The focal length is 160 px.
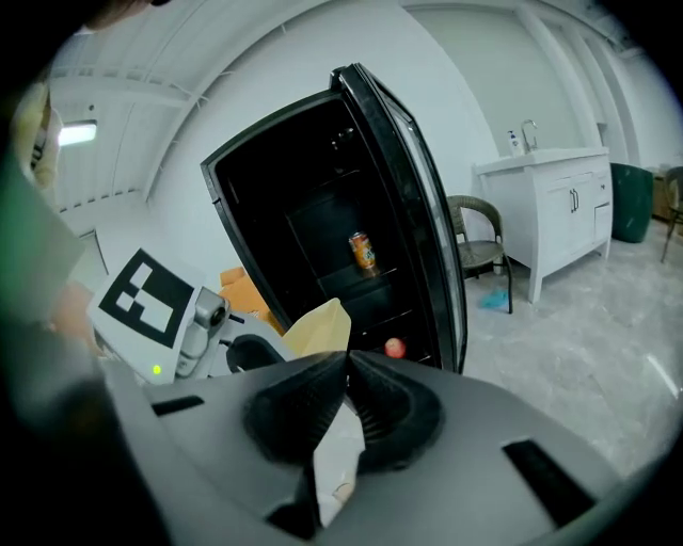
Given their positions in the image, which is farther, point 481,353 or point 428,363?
point 481,353

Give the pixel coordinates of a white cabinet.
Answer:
[554, 206]

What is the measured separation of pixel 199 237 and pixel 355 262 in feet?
6.74

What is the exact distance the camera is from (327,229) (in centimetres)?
61.5

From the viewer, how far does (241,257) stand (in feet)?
1.07

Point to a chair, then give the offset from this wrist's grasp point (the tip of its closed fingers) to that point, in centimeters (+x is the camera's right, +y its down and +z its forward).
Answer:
(476,244), offset (79.3, -21.8, 69.3)

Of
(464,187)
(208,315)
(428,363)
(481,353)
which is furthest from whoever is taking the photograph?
(464,187)

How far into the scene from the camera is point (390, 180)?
27.8 centimetres

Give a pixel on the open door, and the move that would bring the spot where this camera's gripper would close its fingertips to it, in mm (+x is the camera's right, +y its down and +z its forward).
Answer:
(417,212), offset (139, -161, 162)

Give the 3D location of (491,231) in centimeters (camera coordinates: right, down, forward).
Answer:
(97.7, -26.9, 83.9)

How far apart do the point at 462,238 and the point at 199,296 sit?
1.25m

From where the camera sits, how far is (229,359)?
111mm

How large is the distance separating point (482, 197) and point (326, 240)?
43.79 inches

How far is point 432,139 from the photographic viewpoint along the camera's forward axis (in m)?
0.79

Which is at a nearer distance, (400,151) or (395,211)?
(400,151)

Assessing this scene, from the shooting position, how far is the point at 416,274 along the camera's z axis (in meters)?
0.35

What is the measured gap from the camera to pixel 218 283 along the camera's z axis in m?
1.71

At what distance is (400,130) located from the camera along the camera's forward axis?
0.21 m

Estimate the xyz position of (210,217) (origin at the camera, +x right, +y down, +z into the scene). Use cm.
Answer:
(-147.6, -60.9, 142.1)

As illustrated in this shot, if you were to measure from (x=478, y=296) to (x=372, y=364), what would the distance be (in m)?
1.22
